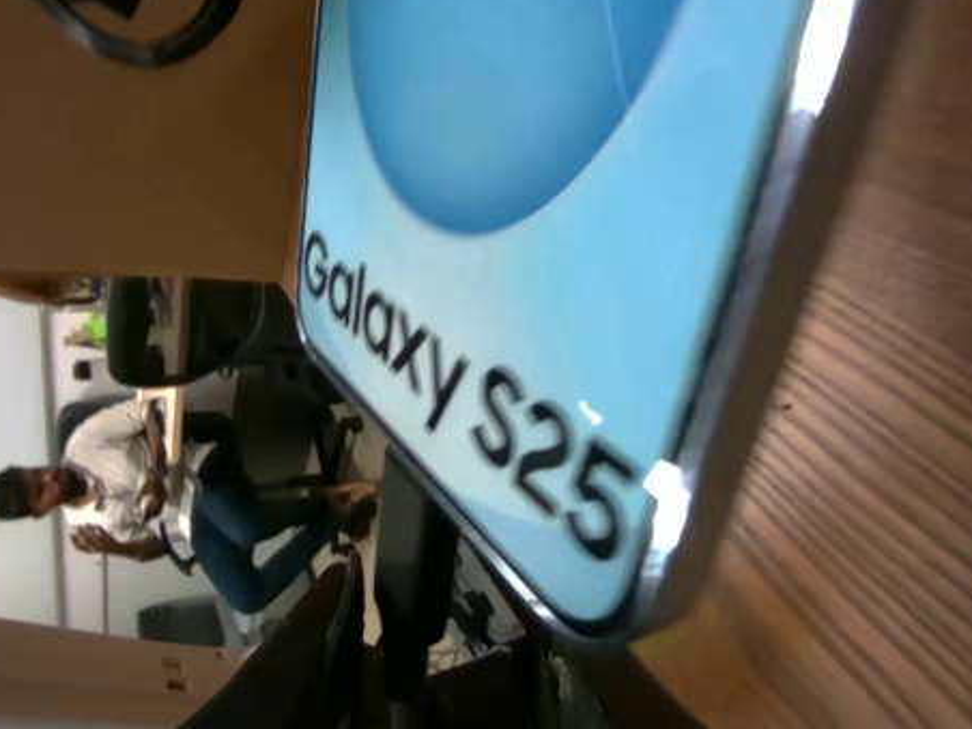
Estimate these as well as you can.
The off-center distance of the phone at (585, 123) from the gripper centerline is 1 cm to the right.
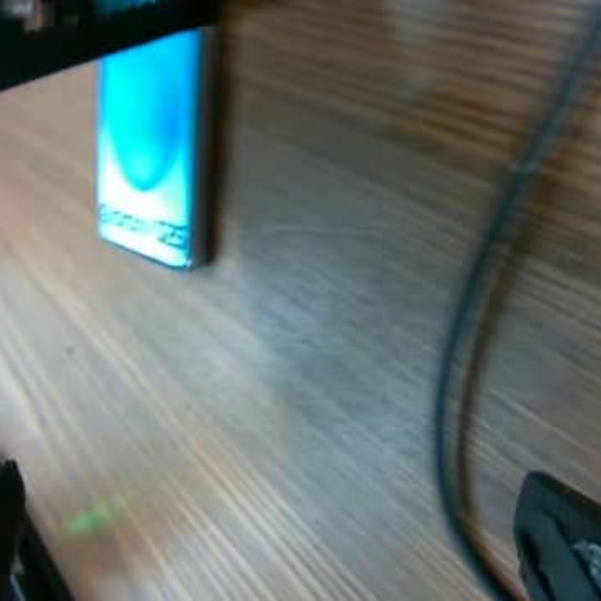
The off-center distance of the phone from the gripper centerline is 4 cm to the left.
